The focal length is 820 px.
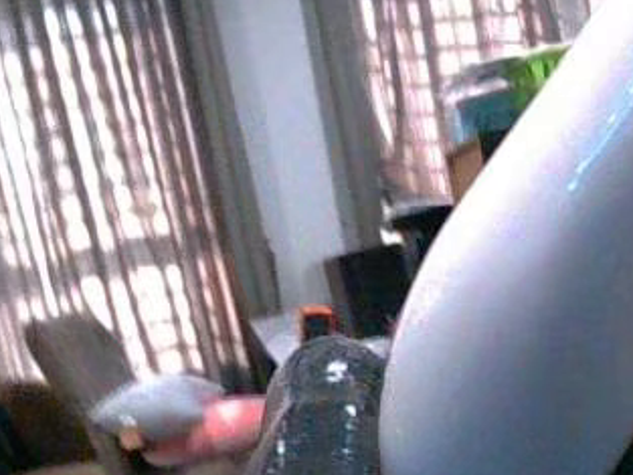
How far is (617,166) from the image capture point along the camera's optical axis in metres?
0.06

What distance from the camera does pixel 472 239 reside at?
66 mm

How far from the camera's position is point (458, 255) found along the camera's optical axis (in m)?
0.07

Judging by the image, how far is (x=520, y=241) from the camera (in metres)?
0.06

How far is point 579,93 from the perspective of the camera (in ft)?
0.21

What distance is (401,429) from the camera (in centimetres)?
6.7

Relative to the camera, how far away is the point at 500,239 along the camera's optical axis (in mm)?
64

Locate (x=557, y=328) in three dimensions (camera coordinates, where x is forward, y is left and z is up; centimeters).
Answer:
(6.1, -1.8, -0.7)

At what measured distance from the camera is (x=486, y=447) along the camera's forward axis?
0.205ft

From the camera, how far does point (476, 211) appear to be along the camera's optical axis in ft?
0.22
